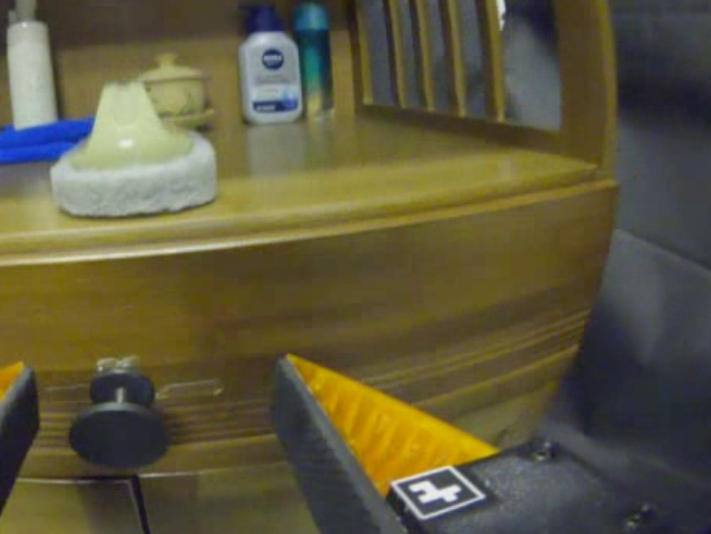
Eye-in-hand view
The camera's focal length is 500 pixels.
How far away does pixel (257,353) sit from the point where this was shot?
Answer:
about 20.9 centimetres
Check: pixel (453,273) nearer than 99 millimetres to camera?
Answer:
nope
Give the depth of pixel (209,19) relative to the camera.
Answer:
about 44.4 centimetres
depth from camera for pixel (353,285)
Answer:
about 21.1 centimetres
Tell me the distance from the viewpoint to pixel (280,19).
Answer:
about 47.4 centimetres
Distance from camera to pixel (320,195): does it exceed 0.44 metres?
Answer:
nope
